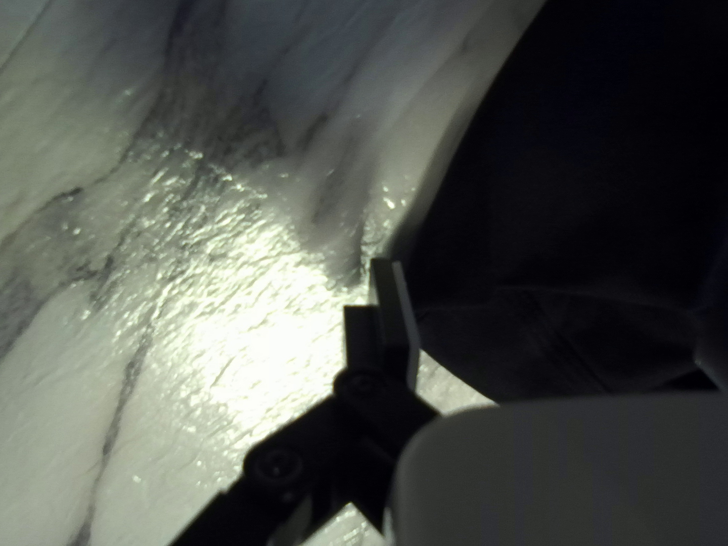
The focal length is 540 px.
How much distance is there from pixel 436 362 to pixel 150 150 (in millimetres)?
111

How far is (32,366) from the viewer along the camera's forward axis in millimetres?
146

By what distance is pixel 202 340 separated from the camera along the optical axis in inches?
6.19

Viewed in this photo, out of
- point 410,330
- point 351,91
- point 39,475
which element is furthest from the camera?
point 39,475

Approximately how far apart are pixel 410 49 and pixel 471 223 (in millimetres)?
49

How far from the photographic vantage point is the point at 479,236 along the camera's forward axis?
6.21 inches

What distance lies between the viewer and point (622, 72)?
145 mm

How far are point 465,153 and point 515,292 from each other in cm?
4.7

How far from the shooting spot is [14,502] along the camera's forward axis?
16.6cm

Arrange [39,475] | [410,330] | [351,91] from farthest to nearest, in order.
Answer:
[39,475], [351,91], [410,330]

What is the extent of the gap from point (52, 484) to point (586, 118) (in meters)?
0.192

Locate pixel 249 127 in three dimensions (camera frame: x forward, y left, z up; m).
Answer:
(0.133, 0.028, 0.036)

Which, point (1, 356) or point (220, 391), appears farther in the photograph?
point (220, 391)

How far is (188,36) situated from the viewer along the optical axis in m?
0.120

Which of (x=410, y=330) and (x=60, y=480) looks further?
(x=60, y=480)

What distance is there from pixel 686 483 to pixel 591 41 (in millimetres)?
111

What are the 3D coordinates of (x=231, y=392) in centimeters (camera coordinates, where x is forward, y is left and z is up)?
(16.8, 4.2, -3.8)

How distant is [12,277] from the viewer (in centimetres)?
13.3

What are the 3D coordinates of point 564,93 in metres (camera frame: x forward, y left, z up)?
(0.146, -0.051, 0.046)

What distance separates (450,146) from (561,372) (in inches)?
3.34

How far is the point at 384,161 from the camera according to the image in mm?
146

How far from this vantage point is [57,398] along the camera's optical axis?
0.153m
